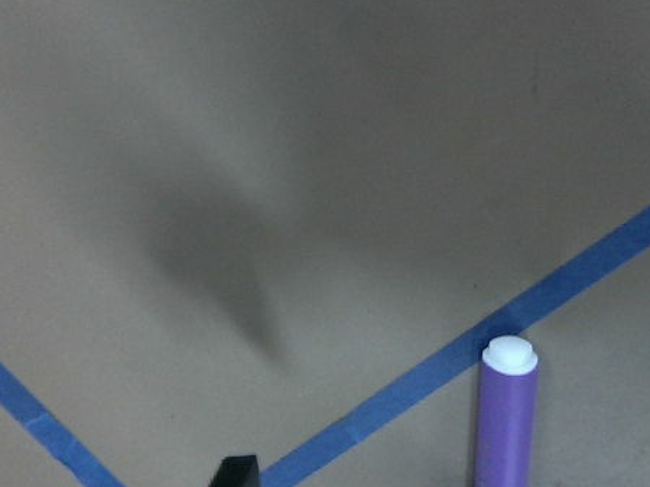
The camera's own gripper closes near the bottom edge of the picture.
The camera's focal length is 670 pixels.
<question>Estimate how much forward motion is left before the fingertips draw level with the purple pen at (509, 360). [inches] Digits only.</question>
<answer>0.9</answer>
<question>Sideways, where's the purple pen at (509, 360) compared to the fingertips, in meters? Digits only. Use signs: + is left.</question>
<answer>-0.015</answer>
